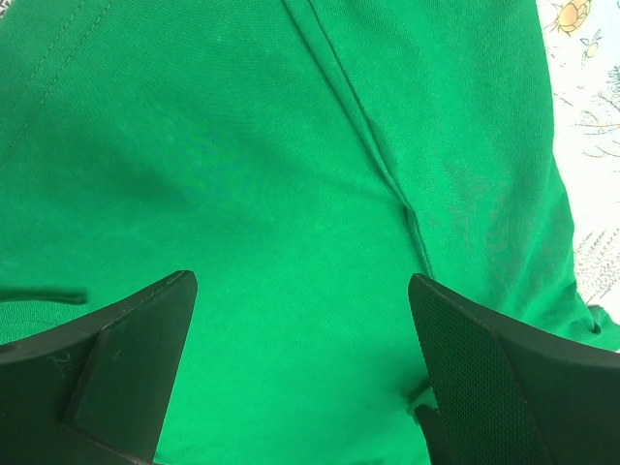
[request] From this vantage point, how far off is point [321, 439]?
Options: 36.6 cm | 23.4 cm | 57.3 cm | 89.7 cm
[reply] 36.6 cm
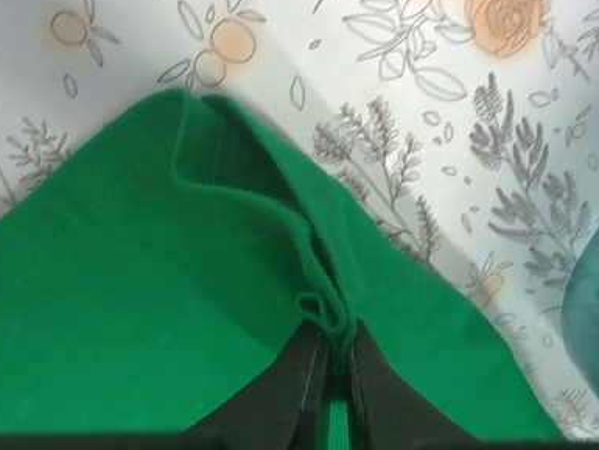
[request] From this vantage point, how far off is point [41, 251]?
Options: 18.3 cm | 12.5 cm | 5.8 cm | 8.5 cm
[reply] 18.3 cm
